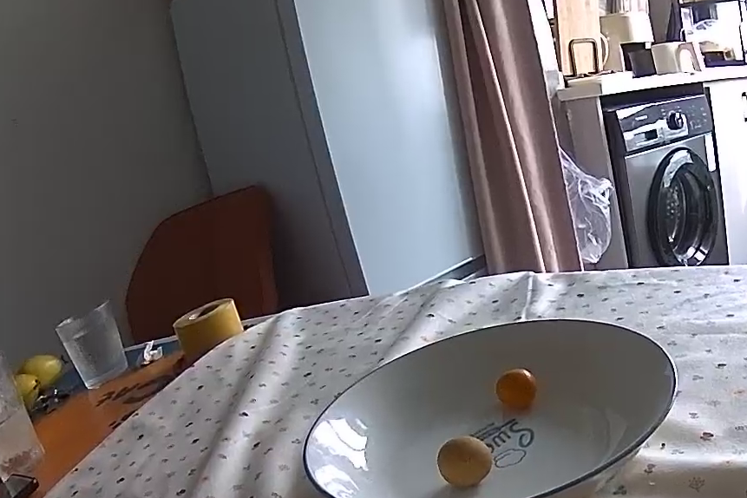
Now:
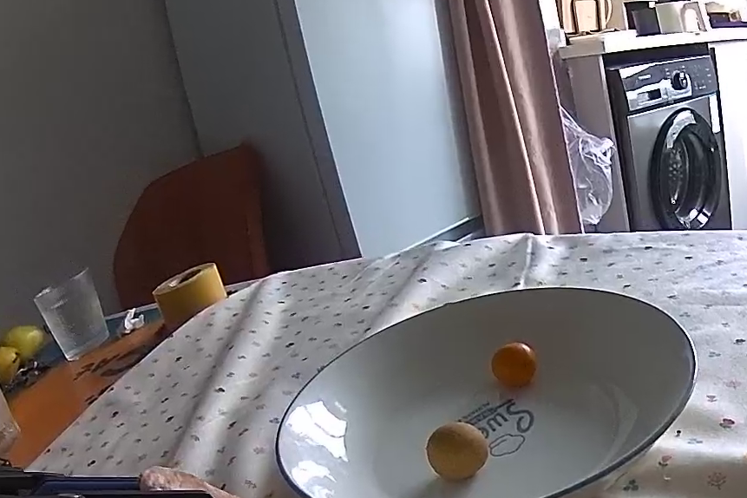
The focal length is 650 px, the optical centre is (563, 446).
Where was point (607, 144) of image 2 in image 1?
[605, 184]
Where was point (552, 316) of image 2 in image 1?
[551, 346]
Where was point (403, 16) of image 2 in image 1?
[407, 59]
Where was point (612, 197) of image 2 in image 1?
[611, 236]
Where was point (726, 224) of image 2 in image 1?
[722, 259]
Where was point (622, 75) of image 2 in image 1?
[619, 116]
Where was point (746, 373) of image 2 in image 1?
[726, 393]
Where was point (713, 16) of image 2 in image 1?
[708, 55]
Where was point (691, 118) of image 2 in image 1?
[688, 157]
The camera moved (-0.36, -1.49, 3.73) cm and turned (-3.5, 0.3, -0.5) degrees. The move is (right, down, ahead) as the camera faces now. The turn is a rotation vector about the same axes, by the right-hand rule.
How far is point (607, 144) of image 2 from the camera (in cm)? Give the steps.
Match in image 1: (605, 184)
Lens distortion: too large to triangulate
Estimated depth ≈ 148.5 cm
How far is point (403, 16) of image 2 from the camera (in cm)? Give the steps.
Match in image 1: (407, 59)
Lens distortion: too large to triangulate
Estimated depth ≈ 101.1 cm
